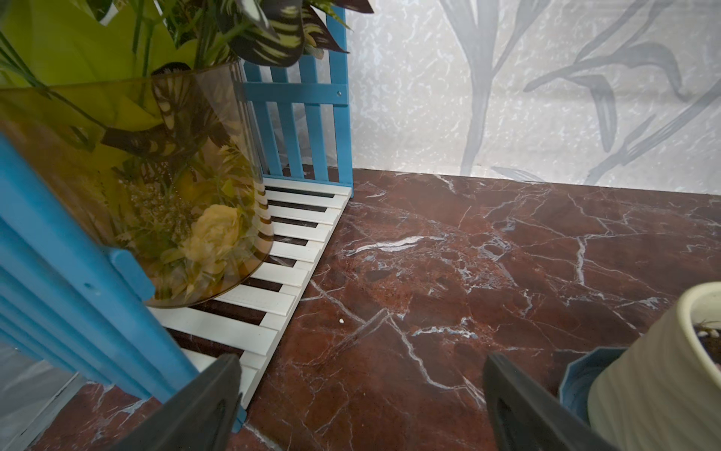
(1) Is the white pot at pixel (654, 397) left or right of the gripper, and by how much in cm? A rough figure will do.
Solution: right by 14 centimetres
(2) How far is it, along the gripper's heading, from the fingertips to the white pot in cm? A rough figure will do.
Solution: 1 centimetre
